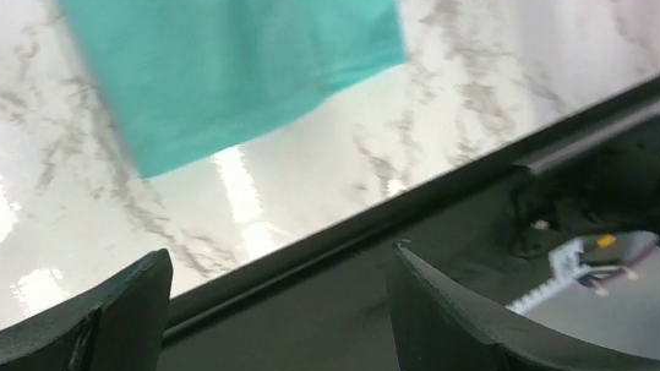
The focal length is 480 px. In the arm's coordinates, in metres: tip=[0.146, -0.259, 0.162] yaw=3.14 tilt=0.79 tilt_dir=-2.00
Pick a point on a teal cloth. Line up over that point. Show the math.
Teal cloth: at (221, 20)
Spot straight below the gripper: (179, 193)
Offset right in the picture ≈ 0.025 m
Offset up in the picture ≈ 0.100 m
Picture right, in the arm's axes = (cos(yaw), sin(yaw)) = (cos(3.14), sin(3.14)) = (-1.000, 0.002)
Picture up, in the arm's axes = (-sin(yaw), cos(yaw)) = (-0.002, -1.000)
Move = offset right × picture right + offset up × picture up = 0.025 × (-1.000, 0.002) + 0.100 × (-0.002, -1.000) = (-0.025, -0.100) m
Goal = tip + move = (0.146, -0.259) + (-0.025, -0.100) = (0.121, -0.359) m
Distance to move = √((-0.025)² + (-0.100)²) = 0.103 m
Already lined up (within 0.02 m)? 0.103 ≥ 0.02, so no
